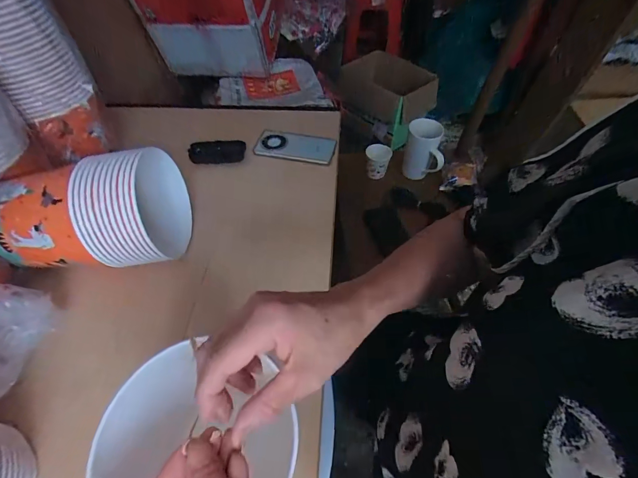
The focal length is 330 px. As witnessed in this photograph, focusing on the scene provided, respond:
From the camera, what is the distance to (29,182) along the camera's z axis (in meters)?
0.43

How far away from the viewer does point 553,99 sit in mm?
898

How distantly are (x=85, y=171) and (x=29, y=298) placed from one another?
182mm

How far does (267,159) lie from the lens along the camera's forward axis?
2.234ft

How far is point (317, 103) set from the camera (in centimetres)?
112.2

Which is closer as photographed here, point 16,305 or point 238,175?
point 16,305

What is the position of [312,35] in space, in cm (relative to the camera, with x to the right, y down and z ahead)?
(-2.5, -78.0, 127.7)

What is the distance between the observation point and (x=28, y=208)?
0.42 metres

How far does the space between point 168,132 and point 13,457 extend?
2.215 feet

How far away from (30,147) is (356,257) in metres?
0.69

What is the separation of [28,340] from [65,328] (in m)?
0.04

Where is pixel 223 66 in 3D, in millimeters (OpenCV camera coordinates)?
(-331, -594, 1149)

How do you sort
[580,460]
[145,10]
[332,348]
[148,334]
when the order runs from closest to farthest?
[580,460]
[332,348]
[148,334]
[145,10]

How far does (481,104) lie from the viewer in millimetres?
895

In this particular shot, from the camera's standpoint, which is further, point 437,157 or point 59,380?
point 437,157

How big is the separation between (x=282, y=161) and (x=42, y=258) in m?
0.42

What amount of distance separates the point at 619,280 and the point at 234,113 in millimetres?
803

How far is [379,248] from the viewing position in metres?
0.89

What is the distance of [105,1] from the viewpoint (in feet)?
3.02

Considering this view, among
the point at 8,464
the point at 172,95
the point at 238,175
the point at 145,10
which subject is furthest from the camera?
the point at 172,95

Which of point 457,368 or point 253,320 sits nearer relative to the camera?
point 253,320

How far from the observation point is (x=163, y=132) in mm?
803

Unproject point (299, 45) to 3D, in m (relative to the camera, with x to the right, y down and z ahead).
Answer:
(-0.074, -0.738, 1.267)
